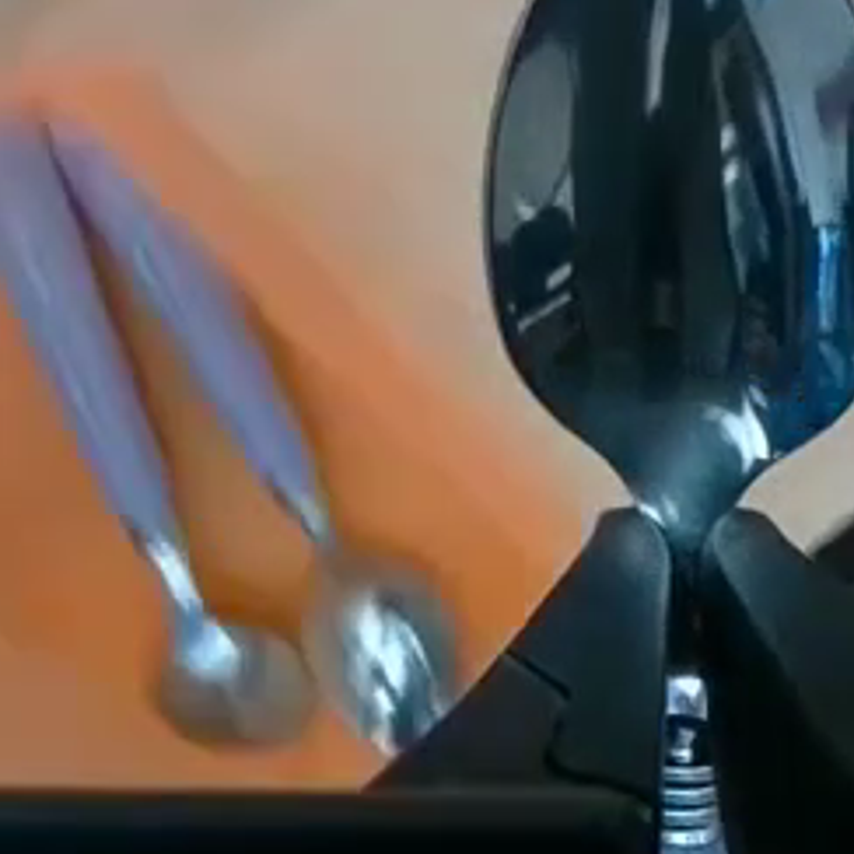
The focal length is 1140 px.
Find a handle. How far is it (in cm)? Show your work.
Pixel: (173, 271)
Endpoints: (79, 132), (327, 509)
Apparent size = √((327 − 79)² + (509 − 132)²) = 451 px
Physical size ≈ 9.5 cm
Depth = focal length × physical size ÷ apparent size = 1140 × 9.5 ÷ 451 = 24.0 cm
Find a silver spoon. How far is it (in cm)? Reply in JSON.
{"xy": [236, 694], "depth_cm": 26.6}
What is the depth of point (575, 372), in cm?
9.7
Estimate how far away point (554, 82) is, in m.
0.093
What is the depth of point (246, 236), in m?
0.224
